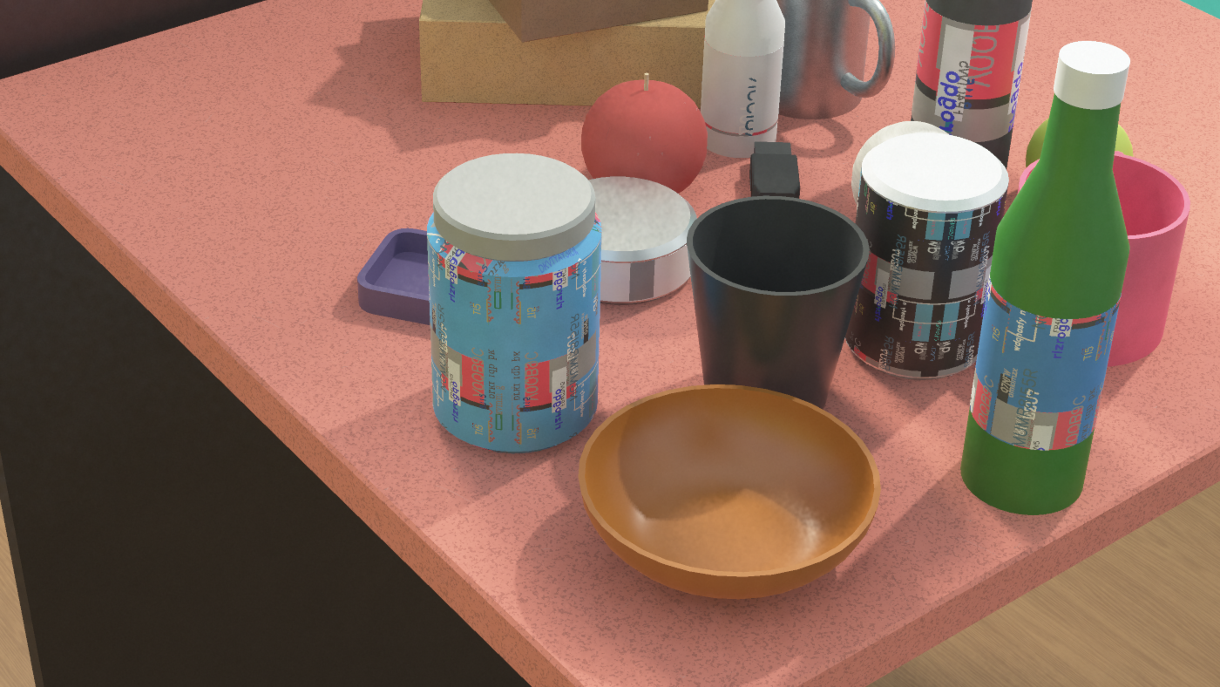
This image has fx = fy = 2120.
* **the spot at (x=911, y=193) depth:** 1047 mm
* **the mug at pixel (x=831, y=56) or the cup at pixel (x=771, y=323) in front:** The cup
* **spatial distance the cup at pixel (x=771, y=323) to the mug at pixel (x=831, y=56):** 334 mm
